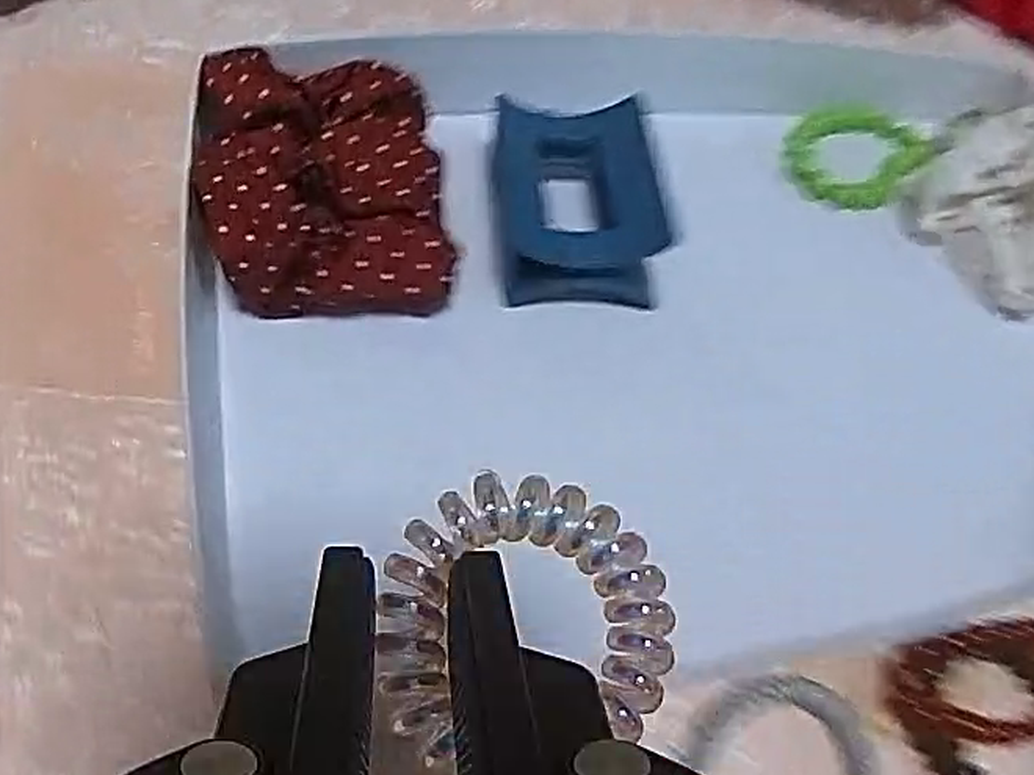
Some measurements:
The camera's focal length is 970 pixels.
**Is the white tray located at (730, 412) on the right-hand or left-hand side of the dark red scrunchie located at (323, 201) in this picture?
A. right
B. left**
A. right

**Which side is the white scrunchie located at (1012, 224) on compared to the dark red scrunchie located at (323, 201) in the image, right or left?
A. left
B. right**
B. right

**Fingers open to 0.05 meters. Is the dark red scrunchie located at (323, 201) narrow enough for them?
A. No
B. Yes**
A. No

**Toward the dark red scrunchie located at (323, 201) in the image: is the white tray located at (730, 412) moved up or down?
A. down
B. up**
B. up

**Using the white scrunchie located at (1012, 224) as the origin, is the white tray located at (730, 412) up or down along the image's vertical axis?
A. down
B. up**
A. down

